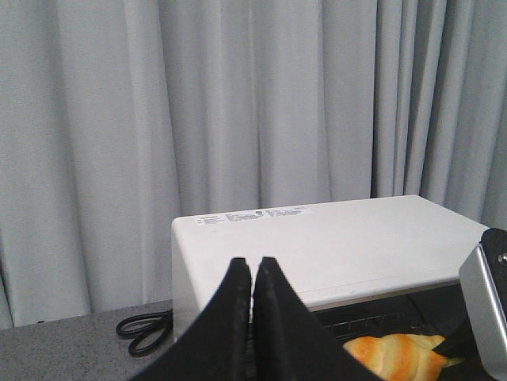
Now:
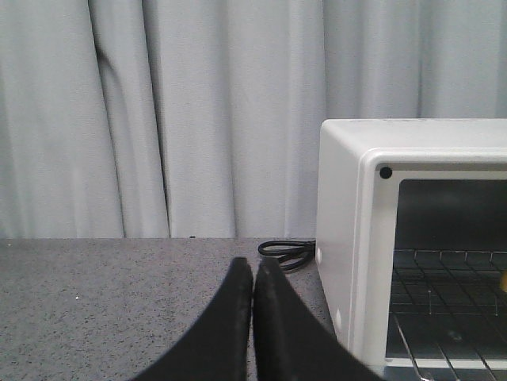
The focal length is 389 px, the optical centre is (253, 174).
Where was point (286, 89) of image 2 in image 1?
[134, 162]
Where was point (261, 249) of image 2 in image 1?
[120, 329]
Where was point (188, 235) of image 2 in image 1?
[35, 321]
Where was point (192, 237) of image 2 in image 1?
[41, 322]
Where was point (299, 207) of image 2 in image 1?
[156, 273]
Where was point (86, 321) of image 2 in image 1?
out of view
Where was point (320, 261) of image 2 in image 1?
hidden
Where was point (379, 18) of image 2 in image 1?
[219, 96]
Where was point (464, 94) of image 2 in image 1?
[293, 158]
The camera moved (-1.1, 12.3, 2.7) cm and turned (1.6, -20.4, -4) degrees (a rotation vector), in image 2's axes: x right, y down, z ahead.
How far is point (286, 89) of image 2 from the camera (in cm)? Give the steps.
Match in image 1: (134, 162)
Lens distortion: small
Without the rotation = (134, 162) rotated by (-1.6, 20.4, 4) degrees = (277, 170)
Parallax in y = 170 − 89 = 81 px
Pixels from centre = 170 − 174 = -4 px
Depth = (focal length × move down − pixels from centre × move ahead) ÷ parallax = (389 × 12.3 − (-4) × 2.7) ÷ 81 = (4784.7 − (-10.8)) ÷ 81 = 4795.5 ÷ 81 = 59.2 cm
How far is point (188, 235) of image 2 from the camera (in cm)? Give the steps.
Match in image 1: (35, 321)
Lens distortion: small
Without the rotation = (35, 321) rotated by (-1.6, 20.4, 4) degrees = (182, 305)
Parallax in y = 305 − 235 = 70 px
Pixels from centre = 305 − 174 = 131 px
Depth = (focal length × move down − pixels from centre × move ahead) ÷ parallax = (389 × 12.3 − 131 × 2.7) ÷ 70 = (4784.7 − 353.7) ÷ 70 = 4431 ÷ 70 = 63.3 cm
